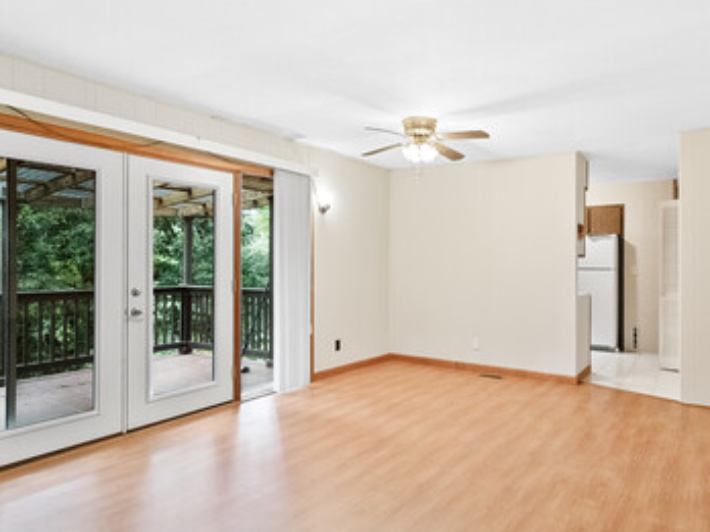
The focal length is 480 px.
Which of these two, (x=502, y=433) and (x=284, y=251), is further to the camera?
(x=284, y=251)

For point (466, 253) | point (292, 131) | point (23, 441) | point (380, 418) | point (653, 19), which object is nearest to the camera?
point (653, 19)

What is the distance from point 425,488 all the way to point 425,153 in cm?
261

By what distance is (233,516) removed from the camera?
2.59 metres

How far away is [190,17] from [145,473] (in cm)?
269

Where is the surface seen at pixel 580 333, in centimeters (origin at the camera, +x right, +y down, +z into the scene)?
(260, 76, 518)

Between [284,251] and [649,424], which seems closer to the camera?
[649,424]

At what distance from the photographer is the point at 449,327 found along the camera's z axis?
6.06 metres

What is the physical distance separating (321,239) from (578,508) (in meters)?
3.83

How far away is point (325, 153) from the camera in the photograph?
5623mm

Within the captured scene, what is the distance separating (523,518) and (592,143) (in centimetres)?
386

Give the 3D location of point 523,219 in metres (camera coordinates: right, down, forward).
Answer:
(2.04, -0.56, 5.48)

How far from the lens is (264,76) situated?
3466 millimetres

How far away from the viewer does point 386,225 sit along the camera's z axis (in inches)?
259

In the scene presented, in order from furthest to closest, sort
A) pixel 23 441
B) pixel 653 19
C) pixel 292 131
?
pixel 292 131, pixel 23 441, pixel 653 19

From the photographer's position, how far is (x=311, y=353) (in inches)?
211

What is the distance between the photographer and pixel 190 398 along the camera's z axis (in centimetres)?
432

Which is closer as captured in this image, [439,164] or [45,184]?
[45,184]

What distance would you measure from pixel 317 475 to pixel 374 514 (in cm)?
60

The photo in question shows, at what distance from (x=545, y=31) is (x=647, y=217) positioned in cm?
552

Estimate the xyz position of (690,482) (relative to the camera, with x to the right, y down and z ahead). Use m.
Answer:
(2.05, 1.31, 2.67)

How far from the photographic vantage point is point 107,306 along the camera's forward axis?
378 centimetres

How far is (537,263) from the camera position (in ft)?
17.6
